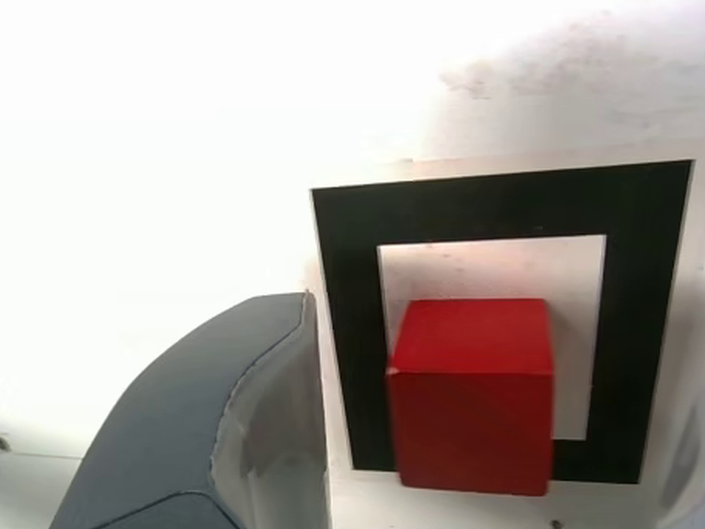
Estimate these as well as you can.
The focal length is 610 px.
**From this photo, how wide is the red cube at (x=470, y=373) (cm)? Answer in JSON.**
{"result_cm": 4.0}

